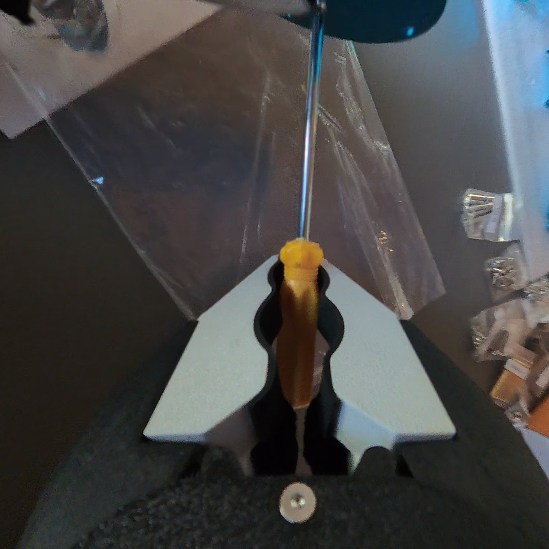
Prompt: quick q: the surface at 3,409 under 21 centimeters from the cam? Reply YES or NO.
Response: YES.

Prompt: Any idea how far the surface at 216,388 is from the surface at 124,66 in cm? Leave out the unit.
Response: 16.7

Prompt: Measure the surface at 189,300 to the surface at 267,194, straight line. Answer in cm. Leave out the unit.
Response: 7.7

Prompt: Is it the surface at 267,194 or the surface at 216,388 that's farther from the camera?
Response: surface at 267,194

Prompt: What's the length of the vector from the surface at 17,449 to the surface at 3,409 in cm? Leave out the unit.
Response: 2.1

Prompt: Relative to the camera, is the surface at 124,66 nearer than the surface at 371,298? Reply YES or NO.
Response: NO.

